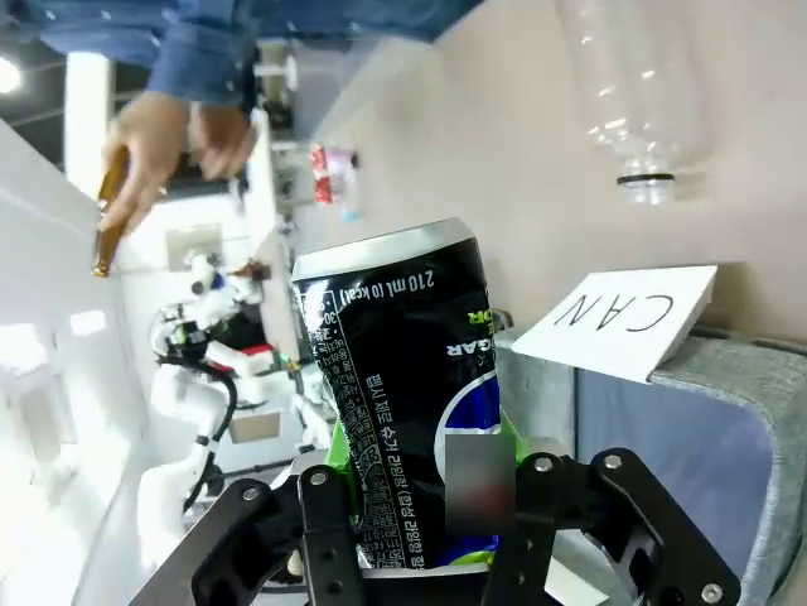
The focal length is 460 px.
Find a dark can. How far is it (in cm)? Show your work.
Pixel: (400, 380)
Edge pixels: (339, 417), (496, 378)
Apparent span = √((496 − 339)² + (417 − 378)²) = 162 px
Actual span ≈ 4.1 cm
Distance = focal length × actual span / apparent span = 460 × 4.1 / 162 = 11.6 cm
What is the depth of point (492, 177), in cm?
49.1
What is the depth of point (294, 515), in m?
0.10
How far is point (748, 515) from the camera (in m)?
0.24
